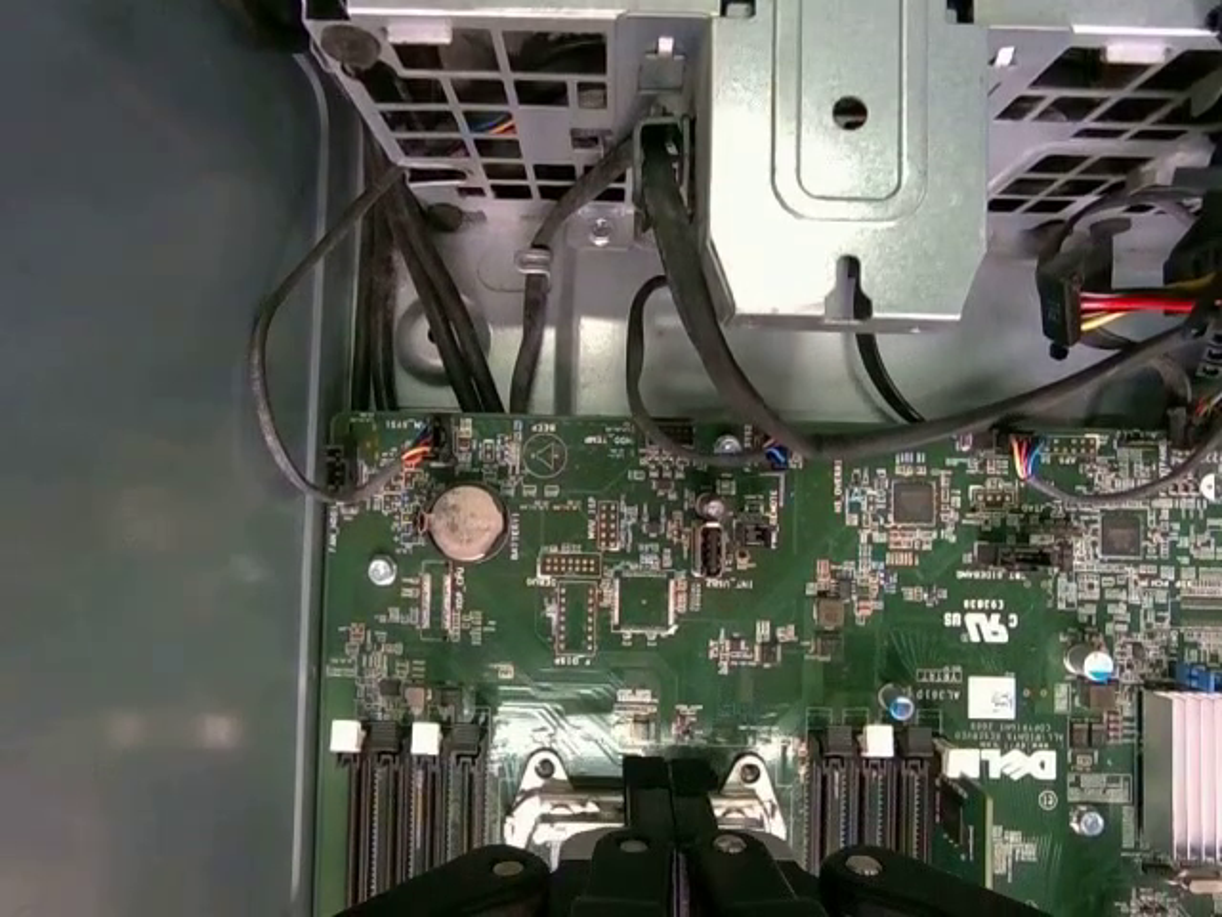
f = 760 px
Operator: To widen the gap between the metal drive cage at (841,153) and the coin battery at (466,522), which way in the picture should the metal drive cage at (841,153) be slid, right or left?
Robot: right
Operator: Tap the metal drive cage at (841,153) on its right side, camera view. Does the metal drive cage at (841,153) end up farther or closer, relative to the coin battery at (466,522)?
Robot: closer
